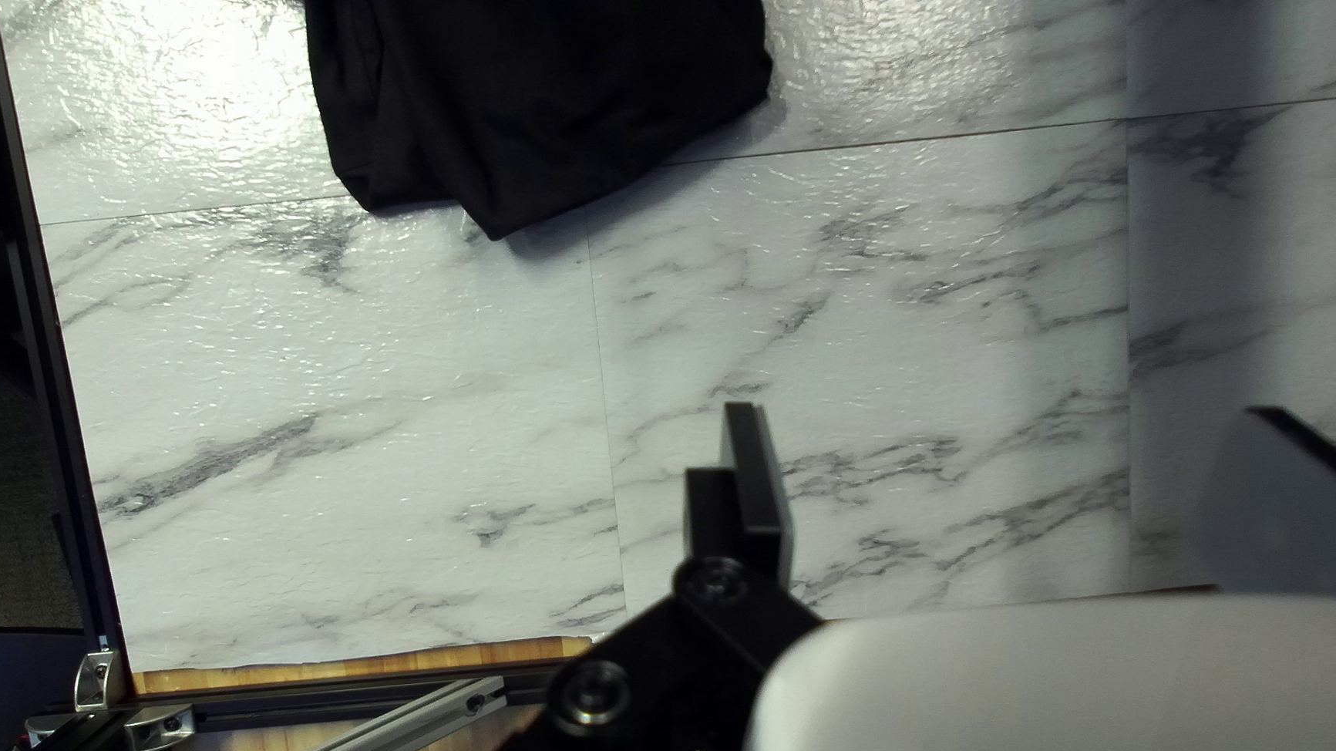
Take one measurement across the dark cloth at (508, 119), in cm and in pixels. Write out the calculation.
True size ≈ 22.3 cm
Edge pixels: (322, 119), (730, 119)
Apparent size = 730 − 322 = 408 px
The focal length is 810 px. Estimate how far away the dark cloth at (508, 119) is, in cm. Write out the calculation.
Depth = focal length × true size ÷ apparent size = 810 × 22.3 ÷ 408 = 44.3 cm
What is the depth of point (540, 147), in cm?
44.0
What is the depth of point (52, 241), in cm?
45.7
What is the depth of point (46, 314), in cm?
46.6
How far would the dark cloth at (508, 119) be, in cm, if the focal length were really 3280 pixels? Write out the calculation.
Depth = focal length × true size ÷ apparent size = 3280 × 22.3 ÷ 408 = 179.3 cm
